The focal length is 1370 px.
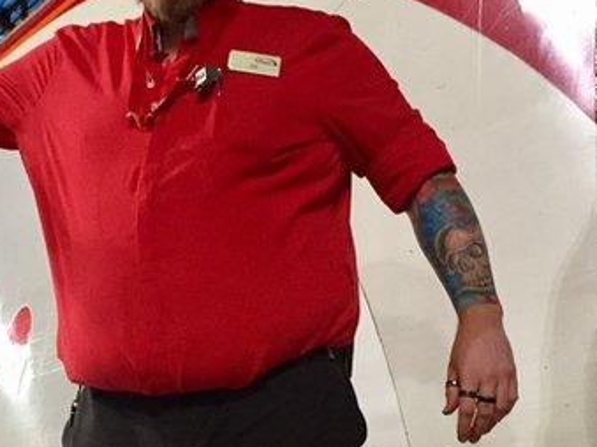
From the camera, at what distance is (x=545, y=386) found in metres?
1.65

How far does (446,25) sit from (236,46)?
437 millimetres

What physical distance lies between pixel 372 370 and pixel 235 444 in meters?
0.54

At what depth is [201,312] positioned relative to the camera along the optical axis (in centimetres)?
144

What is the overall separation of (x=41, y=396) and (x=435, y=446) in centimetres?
114

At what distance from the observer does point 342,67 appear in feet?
5.04

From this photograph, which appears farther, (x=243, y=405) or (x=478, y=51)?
(x=478, y=51)

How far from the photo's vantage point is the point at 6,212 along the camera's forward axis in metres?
2.99

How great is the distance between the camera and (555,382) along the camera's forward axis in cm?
164

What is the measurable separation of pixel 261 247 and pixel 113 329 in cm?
18

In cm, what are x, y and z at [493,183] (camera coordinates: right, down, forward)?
(24, -5, 176)

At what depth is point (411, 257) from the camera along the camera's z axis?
1.90 meters

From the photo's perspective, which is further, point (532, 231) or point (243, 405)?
point (532, 231)

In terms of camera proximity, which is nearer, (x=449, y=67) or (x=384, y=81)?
(x=384, y=81)

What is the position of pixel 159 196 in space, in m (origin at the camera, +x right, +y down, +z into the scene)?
(-0.15, -0.03, 1.48)

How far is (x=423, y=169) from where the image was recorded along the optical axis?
4.89 ft

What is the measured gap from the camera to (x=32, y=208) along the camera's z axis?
2.88 metres

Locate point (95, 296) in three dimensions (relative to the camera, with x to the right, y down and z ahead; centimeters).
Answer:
(-22, 8, 150)

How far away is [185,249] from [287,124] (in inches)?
7.0

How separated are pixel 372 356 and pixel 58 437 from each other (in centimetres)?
94

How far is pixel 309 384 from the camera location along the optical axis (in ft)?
4.73
